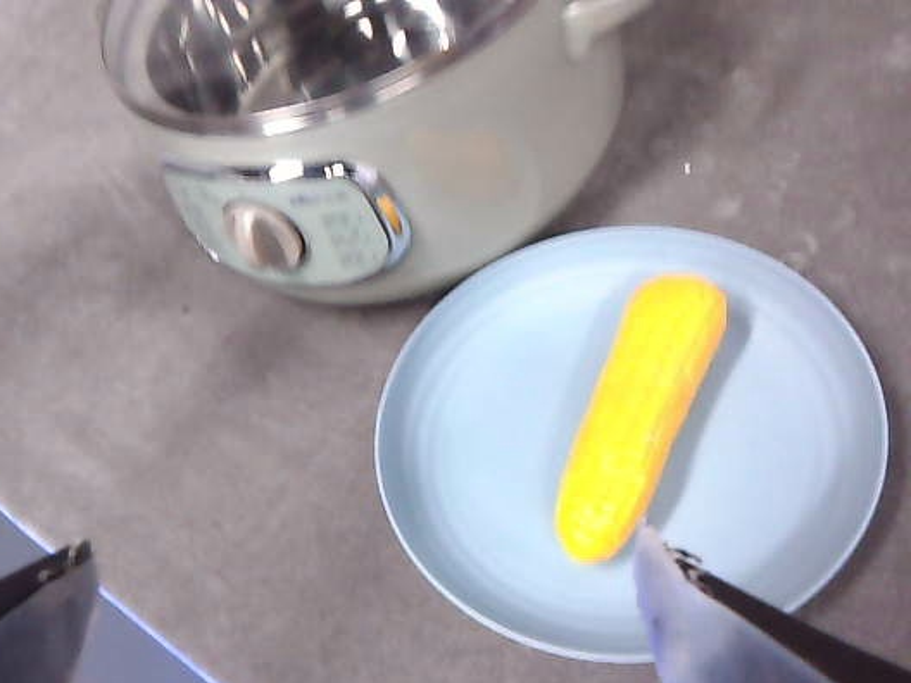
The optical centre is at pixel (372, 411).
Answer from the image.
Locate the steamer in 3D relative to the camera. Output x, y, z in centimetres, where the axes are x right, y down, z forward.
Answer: 0.2, -10.8, 31.1
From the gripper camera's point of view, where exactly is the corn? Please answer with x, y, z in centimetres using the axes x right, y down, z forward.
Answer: 10.5, 0.2, 30.3
